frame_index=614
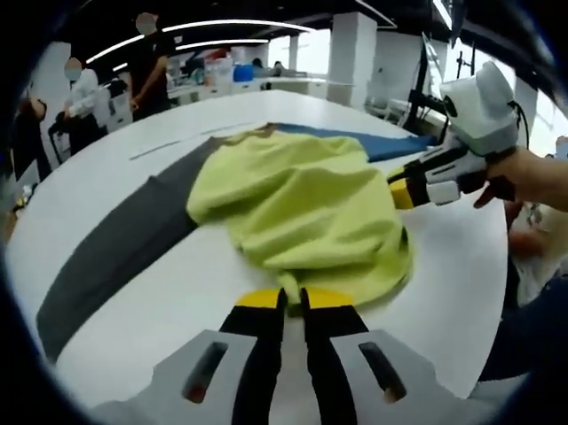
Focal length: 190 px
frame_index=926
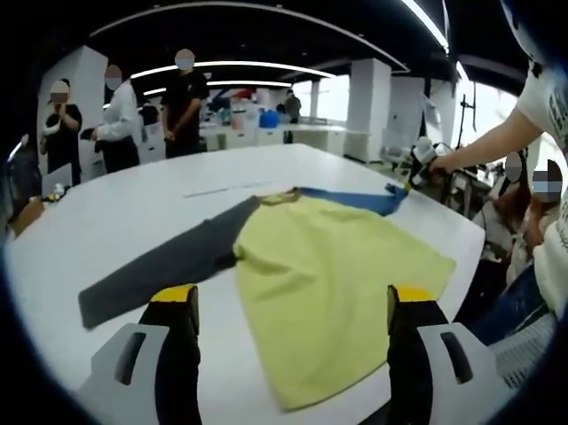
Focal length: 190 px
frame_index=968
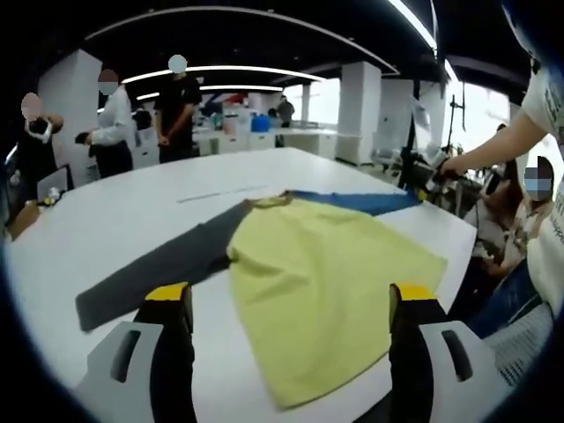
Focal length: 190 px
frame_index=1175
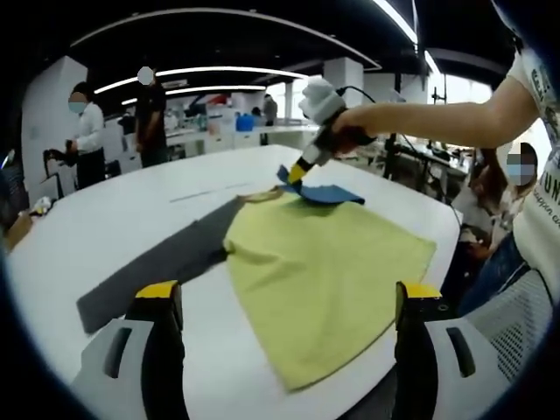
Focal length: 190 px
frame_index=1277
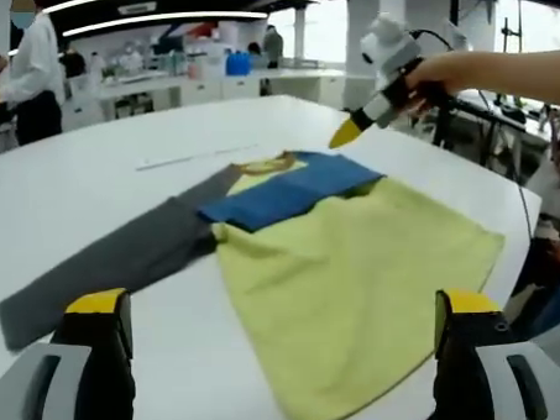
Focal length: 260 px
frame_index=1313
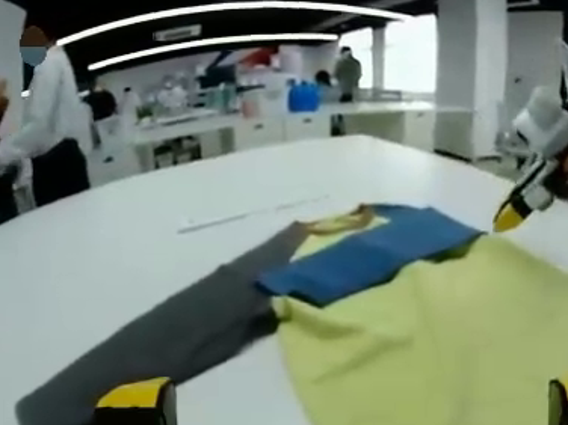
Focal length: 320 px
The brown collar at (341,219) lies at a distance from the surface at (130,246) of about 36.1 cm.
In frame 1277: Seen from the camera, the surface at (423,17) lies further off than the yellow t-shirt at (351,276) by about 310.8 cm.
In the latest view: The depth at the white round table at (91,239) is 56.4 cm.
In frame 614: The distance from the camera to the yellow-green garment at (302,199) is 15.0 cm.
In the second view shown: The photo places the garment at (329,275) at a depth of 25.4 cm.
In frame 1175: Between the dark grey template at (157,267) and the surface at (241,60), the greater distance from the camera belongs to the surface at (241,60).
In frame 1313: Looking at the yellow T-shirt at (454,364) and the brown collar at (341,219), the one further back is the brown collar.
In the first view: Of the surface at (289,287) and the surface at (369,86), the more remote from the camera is the surface at (369,86).
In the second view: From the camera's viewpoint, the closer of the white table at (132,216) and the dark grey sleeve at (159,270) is the dark grey sleeve.
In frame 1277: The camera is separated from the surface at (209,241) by 30.9 cm.
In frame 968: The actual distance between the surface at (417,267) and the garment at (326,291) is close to 17.9 cm.
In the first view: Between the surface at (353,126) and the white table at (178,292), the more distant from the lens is the surface at (353,126).
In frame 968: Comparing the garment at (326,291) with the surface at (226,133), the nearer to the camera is the garment at (326,291).
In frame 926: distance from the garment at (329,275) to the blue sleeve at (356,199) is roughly 29.2 cm
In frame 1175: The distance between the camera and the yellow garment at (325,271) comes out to 25.5 cm.
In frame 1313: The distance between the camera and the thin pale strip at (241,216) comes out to 56.4 cm.
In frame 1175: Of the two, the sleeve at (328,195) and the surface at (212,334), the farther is the sleeve at (328,195).
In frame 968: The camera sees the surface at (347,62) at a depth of 337.0 cm.
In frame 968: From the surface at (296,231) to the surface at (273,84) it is 673.5 cm.
